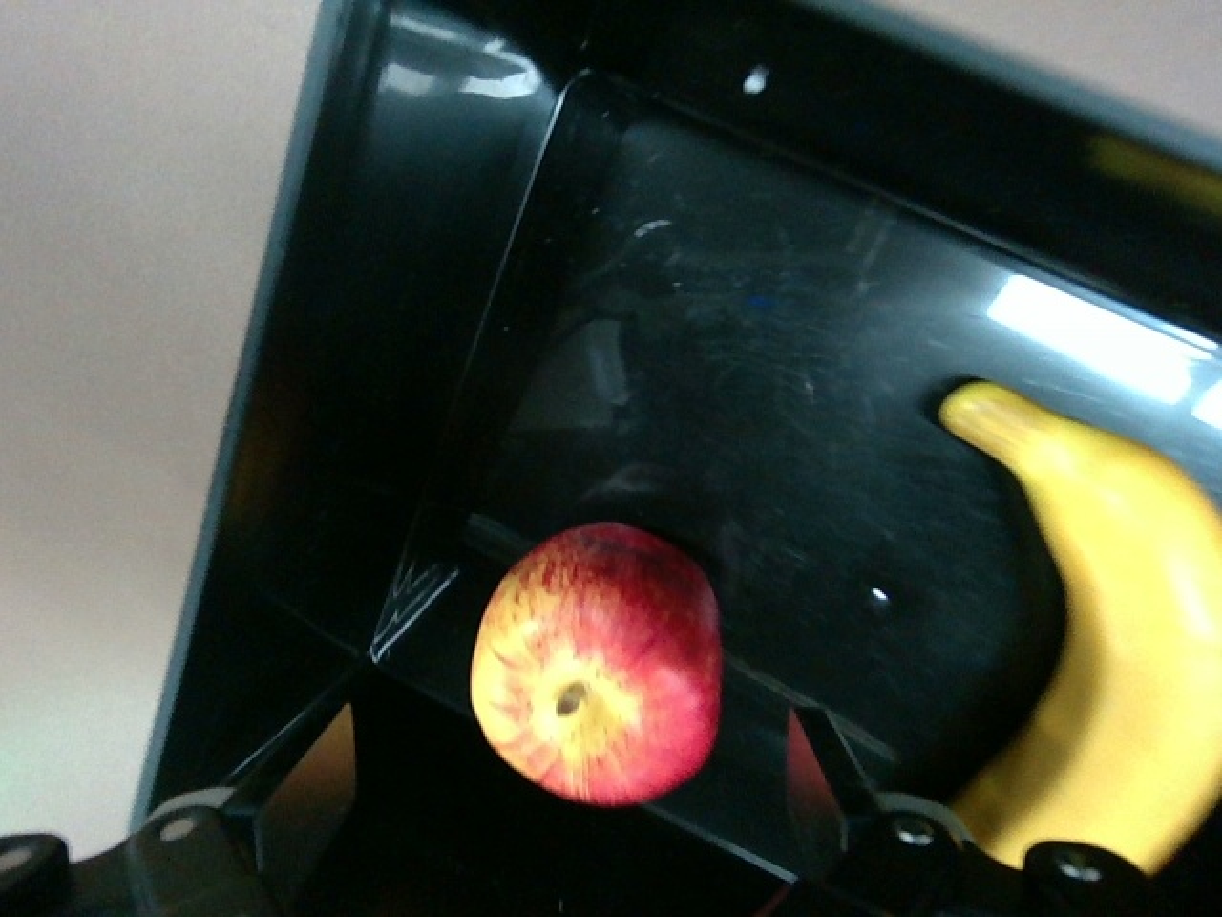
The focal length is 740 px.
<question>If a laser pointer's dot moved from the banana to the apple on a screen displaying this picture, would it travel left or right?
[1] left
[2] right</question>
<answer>1</answer>
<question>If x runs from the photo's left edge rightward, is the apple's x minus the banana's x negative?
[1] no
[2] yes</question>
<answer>2</answer>
